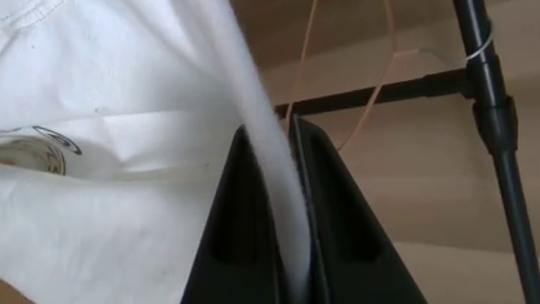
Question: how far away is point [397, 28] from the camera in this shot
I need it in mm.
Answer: 606

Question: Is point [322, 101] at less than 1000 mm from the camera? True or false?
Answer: True

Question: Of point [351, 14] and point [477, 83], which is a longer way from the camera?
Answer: point [351, 14]

